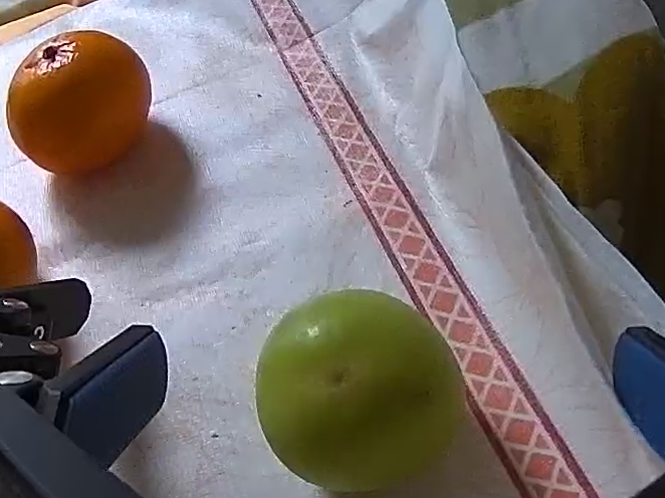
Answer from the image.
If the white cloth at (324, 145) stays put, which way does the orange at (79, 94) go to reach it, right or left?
right

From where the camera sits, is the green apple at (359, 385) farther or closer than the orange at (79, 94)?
closer

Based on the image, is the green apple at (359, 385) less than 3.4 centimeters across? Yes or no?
No

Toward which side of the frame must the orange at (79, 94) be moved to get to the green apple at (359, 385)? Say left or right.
right

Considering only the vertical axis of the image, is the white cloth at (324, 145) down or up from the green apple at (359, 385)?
up

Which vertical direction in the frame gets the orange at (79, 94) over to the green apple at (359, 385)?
down

